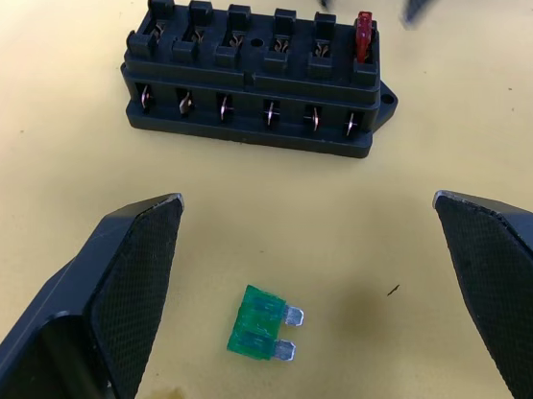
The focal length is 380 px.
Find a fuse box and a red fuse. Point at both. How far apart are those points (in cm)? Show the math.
Fuse box: pixel (258, 82), depth ~ 13.2 cm
Red fuse: pixel (364, 33), depth ~ 12.6 cm
Offset in the image plane ~ 3.9 cm
Depth offset = 13.2 - 12.6 = 0.6 cm
Straight-line distance = sqrt(offset in the image plane**2 + depth offset**2) = sqrt(3.9**2 + 0.6**2) = 3.9 cm
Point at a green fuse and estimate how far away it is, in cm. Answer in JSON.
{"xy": [261, 325], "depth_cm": 10.5}
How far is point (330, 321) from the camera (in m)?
0.109
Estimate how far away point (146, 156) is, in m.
0.144
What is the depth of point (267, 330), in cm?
10.4
